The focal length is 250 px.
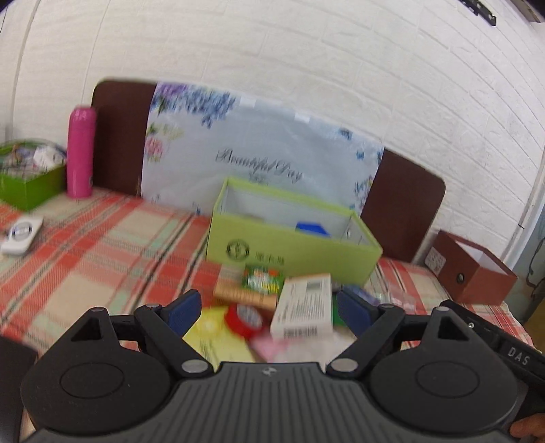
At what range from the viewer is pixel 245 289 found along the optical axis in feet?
1.041

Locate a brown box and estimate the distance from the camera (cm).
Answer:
(476, 269), 42.2 cm

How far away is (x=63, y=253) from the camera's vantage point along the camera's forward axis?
28.6 centimetres

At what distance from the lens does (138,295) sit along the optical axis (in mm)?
286

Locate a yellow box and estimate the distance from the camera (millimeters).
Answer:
[218,335], 255 millimeters

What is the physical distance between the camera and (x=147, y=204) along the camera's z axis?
0.490 metres

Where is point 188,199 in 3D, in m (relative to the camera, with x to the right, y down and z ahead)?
(-0.171, -0.065, 0.517)

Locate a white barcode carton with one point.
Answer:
(304, 304)

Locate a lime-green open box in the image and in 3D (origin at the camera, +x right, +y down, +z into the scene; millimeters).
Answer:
(290, 243), at (31, 19, 373)

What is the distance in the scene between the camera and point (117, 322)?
3.24 inches

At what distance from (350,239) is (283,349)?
311 millimetres

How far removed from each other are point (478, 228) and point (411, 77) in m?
0.507

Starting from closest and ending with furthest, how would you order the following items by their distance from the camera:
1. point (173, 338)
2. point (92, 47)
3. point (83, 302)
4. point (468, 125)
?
point (173, 338)
point (83, 302)
point (92, 47)
point (468, 125)

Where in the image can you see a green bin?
(29,173)

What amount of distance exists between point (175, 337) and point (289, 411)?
0.151 feet

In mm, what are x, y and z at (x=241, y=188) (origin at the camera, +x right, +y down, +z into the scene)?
(-54, -82, 492)

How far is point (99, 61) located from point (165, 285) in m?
0.521

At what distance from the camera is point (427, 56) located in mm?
387

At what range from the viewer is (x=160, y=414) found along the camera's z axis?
40 mm

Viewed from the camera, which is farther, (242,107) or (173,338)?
(242,107)

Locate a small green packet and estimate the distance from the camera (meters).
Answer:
[263, 278], 0.363 meters

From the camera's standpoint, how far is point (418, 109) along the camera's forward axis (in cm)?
44.9

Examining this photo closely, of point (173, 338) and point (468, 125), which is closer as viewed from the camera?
point (173, 338)
